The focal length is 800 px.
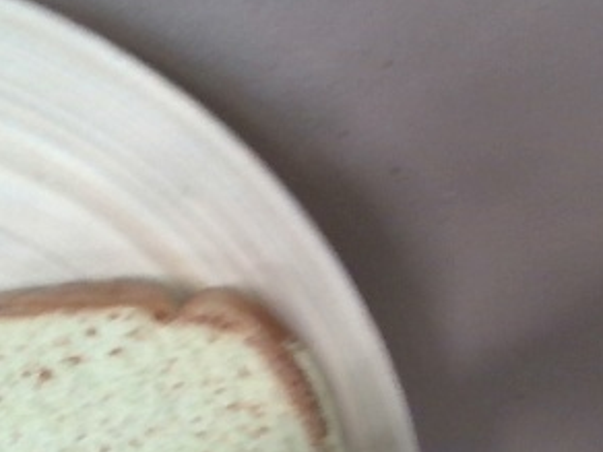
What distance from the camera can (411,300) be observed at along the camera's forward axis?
0.743ft

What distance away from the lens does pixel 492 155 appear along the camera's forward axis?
220 millimetres

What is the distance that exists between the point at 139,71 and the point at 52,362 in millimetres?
72

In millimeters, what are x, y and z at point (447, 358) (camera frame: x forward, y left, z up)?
(228, -42, -39)

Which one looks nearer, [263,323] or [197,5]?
[263,323]

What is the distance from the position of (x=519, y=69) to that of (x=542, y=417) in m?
0.10

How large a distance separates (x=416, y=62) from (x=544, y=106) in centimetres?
3.7

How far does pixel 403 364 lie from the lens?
0.751 ft

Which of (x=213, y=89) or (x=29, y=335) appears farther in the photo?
(x=213, y=89)

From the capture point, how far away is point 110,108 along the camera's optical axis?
0.19m

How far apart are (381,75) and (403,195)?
3.3 centimetres

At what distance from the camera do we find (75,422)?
0.20 meters

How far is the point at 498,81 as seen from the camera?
0.22 meters

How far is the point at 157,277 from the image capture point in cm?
20.2

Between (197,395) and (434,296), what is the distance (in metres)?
0.07

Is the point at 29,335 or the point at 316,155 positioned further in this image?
the point at 316,155

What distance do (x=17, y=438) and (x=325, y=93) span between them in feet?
0.39

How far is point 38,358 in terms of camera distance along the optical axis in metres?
0.20

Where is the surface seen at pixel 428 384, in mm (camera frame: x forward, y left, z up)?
(229, -37, -47)

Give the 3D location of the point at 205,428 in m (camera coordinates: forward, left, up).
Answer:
(0.194, 0.023, -0.049)

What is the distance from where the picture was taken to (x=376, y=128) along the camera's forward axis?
222 mm
